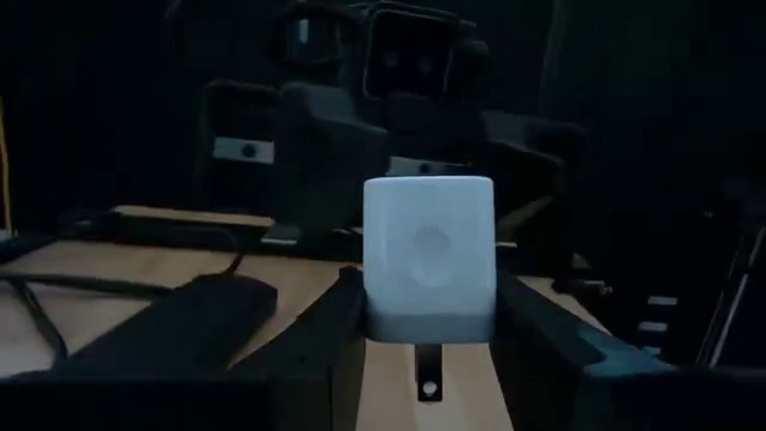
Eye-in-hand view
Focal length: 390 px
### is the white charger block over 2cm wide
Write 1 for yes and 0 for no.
1

